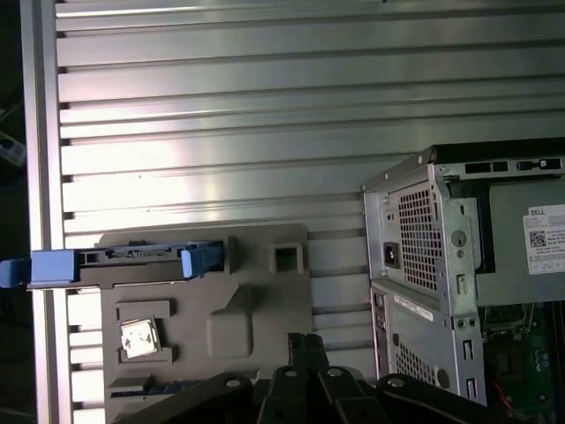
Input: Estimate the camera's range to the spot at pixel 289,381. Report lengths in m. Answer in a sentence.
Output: From the look of it, the spot at pixel 289,381 is 0.105m from the camera.
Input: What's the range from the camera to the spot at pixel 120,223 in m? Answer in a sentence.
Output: The spot at pixel 120,223 is at a depth of 0.370m.
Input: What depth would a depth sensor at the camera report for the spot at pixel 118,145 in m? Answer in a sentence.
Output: In this image, the depth of the spot at pixel 118,145 is roughly 0.374m.
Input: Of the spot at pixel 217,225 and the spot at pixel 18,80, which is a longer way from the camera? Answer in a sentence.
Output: Measured from the camera, the farther of the spot at pixel 217,225 and the spot at pixel 18,80 is the spot at pixel 18,80.
